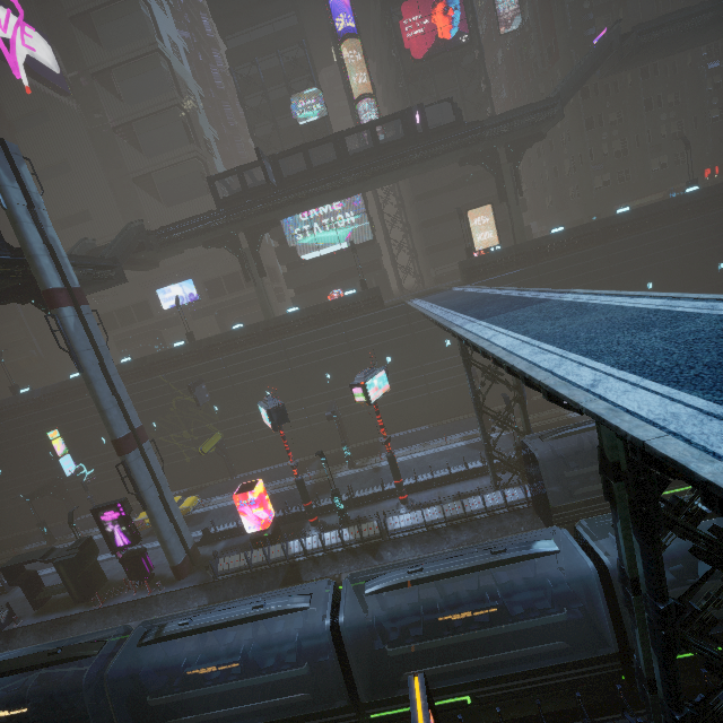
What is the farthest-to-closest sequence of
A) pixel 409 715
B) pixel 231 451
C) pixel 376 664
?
pixel 231 451
pixel 376 664
pixel 409 715

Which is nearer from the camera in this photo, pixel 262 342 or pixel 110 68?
pixel 262 342

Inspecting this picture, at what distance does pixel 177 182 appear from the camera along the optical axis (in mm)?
46000

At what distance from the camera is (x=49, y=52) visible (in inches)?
1644

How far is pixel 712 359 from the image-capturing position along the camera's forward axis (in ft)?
17.4

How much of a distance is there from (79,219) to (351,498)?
5052 cm

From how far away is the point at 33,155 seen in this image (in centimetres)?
4525

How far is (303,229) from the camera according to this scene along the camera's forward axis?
137ft

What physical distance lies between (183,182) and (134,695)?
1973 inches

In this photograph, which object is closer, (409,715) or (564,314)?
(564,314)

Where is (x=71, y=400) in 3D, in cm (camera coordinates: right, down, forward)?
(-2903, 390, 3622)

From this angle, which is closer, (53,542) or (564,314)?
(564,314)

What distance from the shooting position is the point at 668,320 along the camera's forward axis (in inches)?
295

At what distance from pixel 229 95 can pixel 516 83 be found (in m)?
56.3

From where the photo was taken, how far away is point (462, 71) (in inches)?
1534

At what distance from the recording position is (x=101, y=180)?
45656 mm

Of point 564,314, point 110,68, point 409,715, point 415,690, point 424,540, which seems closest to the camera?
point 415,690

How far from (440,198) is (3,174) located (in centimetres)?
3625

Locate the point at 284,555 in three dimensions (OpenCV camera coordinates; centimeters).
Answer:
(-478, 1197, 2233)

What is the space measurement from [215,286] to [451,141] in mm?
33454

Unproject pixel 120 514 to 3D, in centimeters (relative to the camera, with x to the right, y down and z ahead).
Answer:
(-1551, 984, 2325)

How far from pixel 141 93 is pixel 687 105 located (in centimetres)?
6173

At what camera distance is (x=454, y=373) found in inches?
1342
